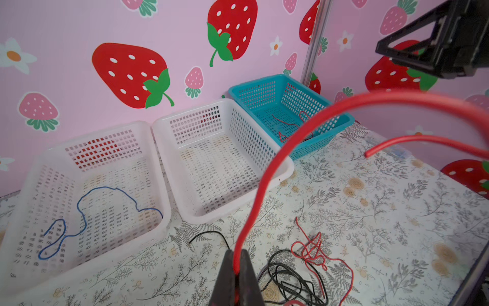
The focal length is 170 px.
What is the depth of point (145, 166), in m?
0.52
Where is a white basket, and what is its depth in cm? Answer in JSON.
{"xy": [218, 151], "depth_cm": 55.8}
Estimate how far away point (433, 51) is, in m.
0.21
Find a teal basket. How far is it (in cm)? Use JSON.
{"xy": [274, 98], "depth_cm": 72.4}
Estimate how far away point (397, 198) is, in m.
0.45
